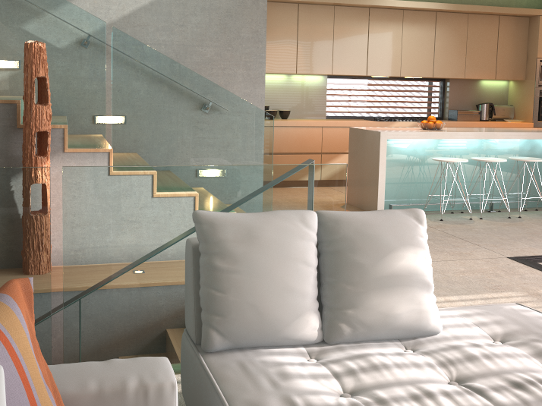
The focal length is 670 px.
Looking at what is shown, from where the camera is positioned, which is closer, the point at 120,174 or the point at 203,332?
the point at 203,332

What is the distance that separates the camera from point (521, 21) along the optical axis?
9.96 m

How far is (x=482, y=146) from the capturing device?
302 inches

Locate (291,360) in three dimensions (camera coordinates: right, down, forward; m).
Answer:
(0.07, 0.55, 2.39)

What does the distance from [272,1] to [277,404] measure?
7.52 metres

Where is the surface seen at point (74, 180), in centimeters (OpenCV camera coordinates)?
(-85, -10, 288)

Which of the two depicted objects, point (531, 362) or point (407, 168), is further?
point (407, 168)

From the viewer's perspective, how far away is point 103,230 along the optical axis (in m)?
2.96

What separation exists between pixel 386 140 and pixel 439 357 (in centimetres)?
486

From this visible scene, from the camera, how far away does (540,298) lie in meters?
4.51

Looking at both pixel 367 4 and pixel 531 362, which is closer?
pixel 531 362

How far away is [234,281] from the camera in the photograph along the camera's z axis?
2405mm

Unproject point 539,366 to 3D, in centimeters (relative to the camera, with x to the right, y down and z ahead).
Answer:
(94, 57, 243)

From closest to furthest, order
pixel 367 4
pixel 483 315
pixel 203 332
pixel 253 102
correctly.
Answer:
pixel 203 332, pixel 483 315, pixel 253 102, pixel 367 4

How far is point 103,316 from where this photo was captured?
3.03m

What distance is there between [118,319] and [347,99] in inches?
291

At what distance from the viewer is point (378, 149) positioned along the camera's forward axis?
7.14 metres

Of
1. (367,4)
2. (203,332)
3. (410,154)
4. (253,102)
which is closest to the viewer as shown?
(203,332)

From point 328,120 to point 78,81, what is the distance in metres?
5.05

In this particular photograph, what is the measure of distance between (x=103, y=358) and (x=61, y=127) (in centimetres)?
223

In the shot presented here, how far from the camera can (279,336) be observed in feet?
8.10

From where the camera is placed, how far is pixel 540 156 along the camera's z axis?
793 cm

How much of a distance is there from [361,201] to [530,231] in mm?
1806
